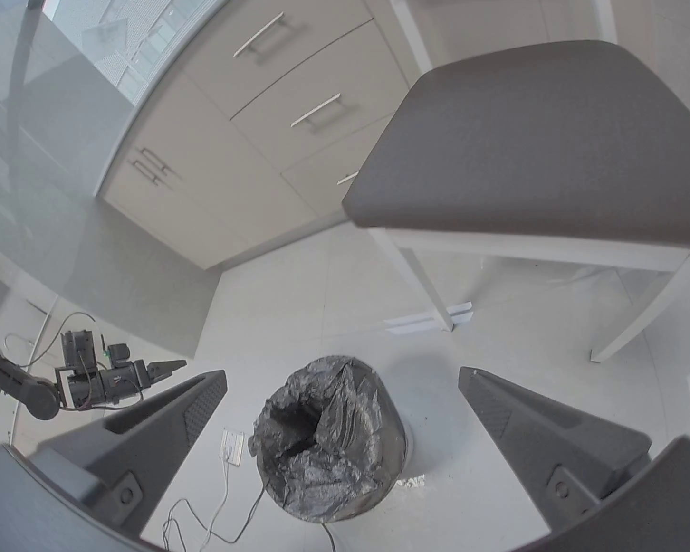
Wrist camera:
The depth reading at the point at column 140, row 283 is thirty-six inches.
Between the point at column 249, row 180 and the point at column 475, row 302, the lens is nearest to the point at column 475, row 302.
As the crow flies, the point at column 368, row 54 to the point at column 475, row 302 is twenty-five inches.
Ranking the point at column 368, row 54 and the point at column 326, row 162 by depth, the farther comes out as the point at column 326, row 162.
